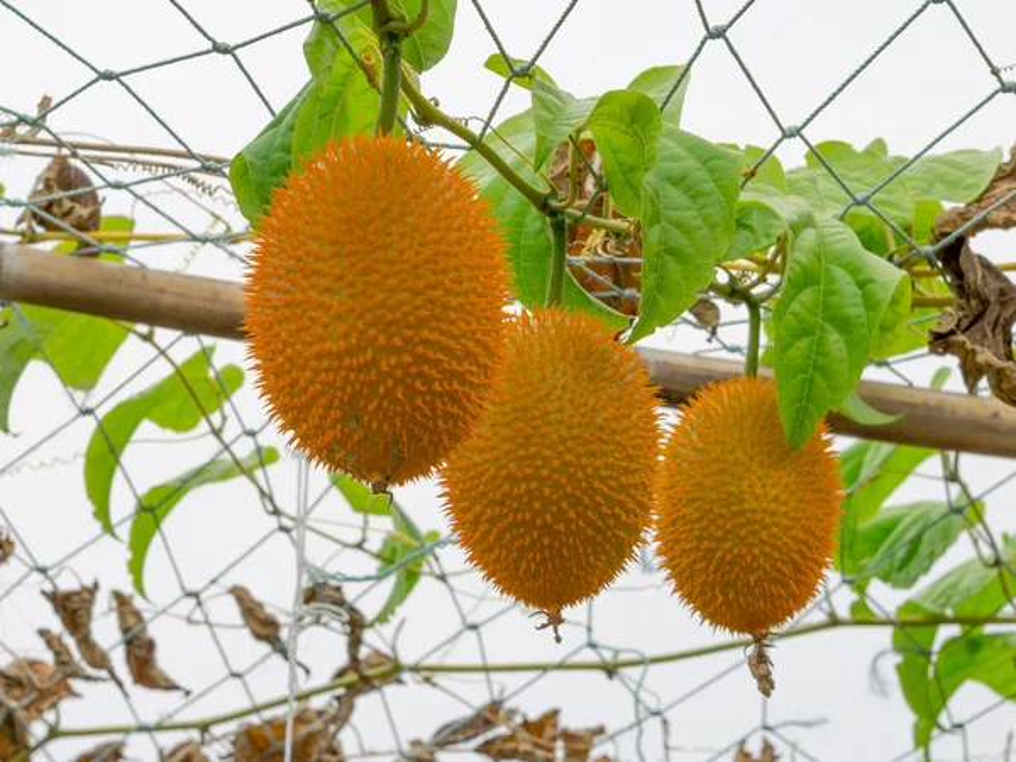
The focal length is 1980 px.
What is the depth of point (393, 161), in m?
0.747
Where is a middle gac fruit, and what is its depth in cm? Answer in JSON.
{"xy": [559, 464], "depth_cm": 81.1}
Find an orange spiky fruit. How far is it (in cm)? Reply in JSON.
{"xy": [376, 309], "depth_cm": 72.5}
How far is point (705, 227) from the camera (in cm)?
79.1
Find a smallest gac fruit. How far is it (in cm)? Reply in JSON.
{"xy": [745, 510], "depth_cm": 89.0}
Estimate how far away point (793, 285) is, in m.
0.856
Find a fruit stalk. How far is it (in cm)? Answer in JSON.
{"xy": [390, 82], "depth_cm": 76.4}
